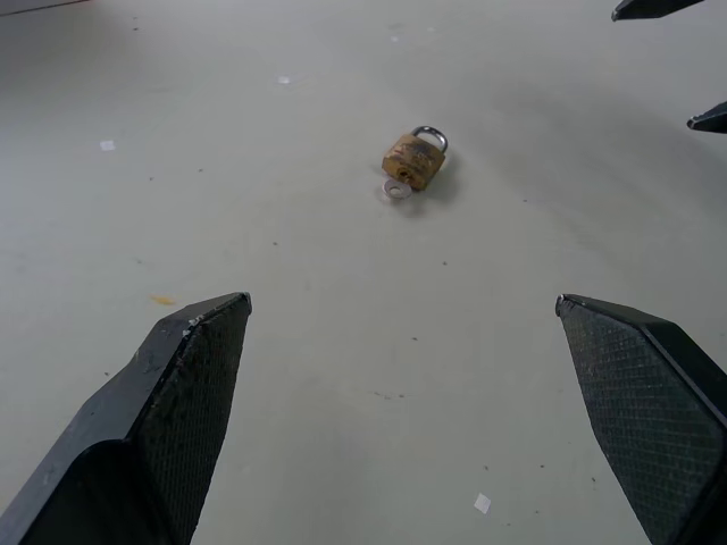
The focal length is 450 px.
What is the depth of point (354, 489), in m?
0.118
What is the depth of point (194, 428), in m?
0.071
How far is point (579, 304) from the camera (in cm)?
9.5
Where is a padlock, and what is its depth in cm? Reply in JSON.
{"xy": [415, 159], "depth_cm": 21.0}
